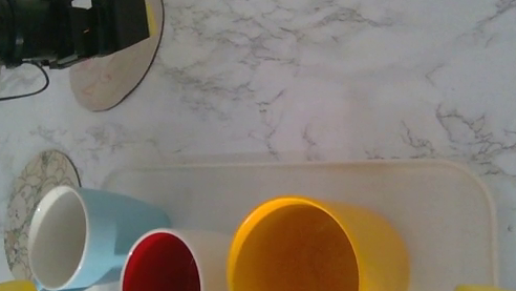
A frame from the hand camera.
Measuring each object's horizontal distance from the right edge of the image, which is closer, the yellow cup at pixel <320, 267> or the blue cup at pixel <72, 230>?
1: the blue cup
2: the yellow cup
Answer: 2: the yellow cup
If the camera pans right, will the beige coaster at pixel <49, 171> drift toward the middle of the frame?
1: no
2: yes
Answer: 1: no
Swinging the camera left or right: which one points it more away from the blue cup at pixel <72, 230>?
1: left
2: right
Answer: 2: right
